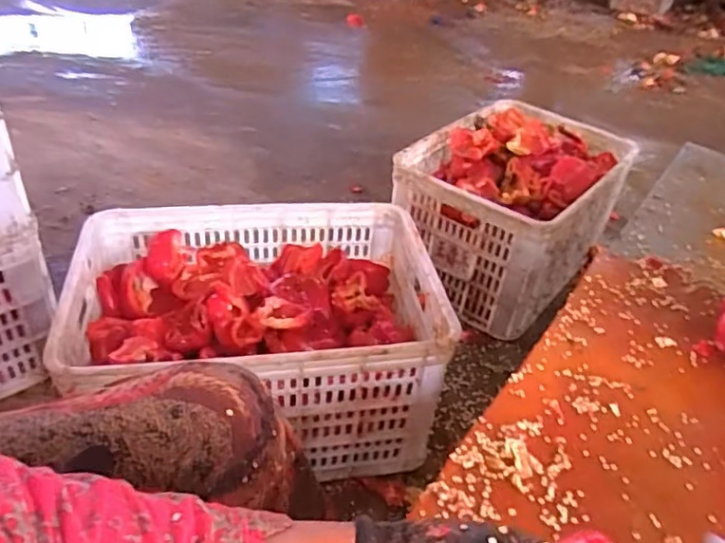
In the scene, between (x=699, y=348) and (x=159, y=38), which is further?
(x=159, y=38)

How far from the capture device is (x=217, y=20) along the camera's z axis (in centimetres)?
266.8

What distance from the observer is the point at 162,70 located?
2182 millimetres

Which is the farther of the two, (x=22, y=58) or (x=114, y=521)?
(x=22, y=58)

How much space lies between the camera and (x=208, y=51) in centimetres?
232.8

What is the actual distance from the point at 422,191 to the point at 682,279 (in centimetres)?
51.1

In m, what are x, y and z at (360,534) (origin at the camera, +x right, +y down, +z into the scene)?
(-0.001, 0.154, 0.348)

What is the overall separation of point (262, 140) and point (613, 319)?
1350 mm

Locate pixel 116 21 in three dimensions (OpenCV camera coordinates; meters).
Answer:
(-1.043, -1.059, 2.517)

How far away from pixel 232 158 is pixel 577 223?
1.039 metres

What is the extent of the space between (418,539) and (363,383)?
0.457 meters

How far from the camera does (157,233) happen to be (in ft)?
3.175

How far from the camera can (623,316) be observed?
0.699 m

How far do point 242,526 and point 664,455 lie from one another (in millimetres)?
410

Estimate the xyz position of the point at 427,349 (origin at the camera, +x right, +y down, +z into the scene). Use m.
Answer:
(0.084, 0.101, 0.769)

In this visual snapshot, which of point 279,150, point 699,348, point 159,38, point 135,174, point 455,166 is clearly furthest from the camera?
point 159,38

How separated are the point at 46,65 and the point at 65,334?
169.0 cm

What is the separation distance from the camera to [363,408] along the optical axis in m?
0.830

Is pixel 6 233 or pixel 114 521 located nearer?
pixel 114 521

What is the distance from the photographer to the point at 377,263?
110.2cm

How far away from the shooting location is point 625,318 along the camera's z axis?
2.287ft

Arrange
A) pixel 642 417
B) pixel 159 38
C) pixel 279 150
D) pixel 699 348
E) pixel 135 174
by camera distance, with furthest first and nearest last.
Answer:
pixel 159 38
pixel 279 150
pixel 135 174
pixel 699 348
pixel 642 417

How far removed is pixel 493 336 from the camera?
1.174 metres
